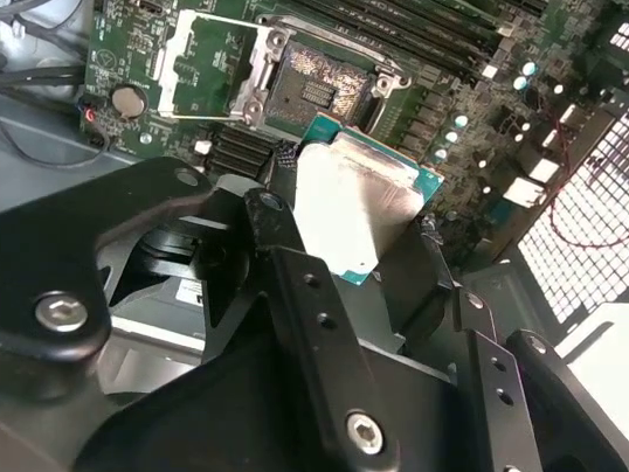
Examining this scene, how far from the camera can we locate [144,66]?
0.29m

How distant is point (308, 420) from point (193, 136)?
0.28 metres

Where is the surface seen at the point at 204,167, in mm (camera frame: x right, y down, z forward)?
(-76, -47, 319)

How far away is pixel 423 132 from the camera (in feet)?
1.02

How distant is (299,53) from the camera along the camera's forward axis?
0.917ft

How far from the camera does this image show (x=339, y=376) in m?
0.07

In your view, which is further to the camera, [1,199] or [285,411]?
[1,199]

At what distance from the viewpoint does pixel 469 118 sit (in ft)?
1.00

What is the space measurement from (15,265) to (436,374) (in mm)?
74

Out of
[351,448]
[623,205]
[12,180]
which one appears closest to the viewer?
[351,448]

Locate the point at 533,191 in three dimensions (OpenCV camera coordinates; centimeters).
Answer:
(14.4, -3.0, 30.3)

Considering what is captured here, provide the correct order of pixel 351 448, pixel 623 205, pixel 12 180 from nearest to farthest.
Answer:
pixel 351 448
pixel 623 205
pixel 12 180

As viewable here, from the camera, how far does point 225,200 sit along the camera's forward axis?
4.38 inches

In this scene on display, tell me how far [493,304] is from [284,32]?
8.32 inches

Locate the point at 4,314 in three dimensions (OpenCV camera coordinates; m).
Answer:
(-0.039, 0.010, 0.058)

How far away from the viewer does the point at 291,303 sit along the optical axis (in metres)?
0.08

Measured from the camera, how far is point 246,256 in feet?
0.33

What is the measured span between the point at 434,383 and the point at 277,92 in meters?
0.24

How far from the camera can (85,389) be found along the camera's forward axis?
62 millimetres

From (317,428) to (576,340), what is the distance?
8.78 inches

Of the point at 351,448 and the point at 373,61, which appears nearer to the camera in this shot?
the point at 351,448

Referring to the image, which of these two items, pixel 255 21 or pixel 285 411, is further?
pixel 255 21

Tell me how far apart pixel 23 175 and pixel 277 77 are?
6.43 inches
